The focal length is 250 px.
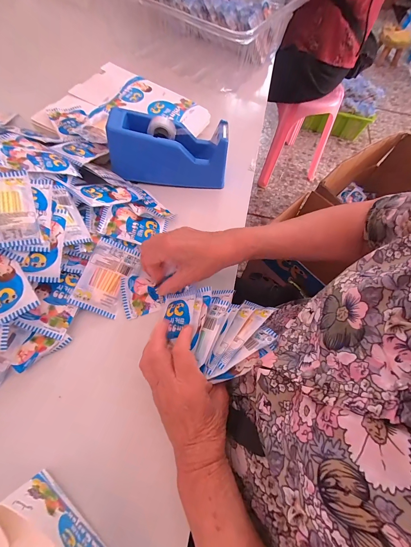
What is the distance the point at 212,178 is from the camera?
0.454 meters

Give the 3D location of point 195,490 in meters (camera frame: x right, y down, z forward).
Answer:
(-0.009, 0.205, 0.234)

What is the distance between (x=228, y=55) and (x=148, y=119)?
0.434 metres

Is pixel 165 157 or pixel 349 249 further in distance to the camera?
pixel 165 157

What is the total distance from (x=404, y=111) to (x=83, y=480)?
2.759 m

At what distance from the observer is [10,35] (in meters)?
0.842

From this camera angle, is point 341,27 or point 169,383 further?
point 341,27

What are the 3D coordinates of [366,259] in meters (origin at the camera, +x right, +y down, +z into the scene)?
(0.167, -0.014, 0.259)

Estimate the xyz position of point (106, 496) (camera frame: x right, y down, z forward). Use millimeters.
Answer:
(-104, 234, 262)

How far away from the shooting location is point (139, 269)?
37.3cm

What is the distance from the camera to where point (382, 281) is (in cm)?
20.4

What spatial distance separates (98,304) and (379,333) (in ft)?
1.058

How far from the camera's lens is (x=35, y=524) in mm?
200

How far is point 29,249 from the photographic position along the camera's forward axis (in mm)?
302

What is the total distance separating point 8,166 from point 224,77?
55.1 centimetres

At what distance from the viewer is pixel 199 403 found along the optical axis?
25.5cm

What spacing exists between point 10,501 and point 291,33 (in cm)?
139.5

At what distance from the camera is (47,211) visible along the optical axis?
32.3cm

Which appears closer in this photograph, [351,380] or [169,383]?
[351,380]

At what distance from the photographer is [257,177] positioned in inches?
57.10

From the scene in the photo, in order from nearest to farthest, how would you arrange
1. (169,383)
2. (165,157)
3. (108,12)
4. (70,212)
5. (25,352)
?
(169,383) → (25,352) → (70,212) → (165,157) → (108,12)

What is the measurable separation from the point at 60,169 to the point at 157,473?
1.408ft

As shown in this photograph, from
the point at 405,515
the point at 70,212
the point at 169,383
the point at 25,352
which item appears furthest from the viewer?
the point at 70,212
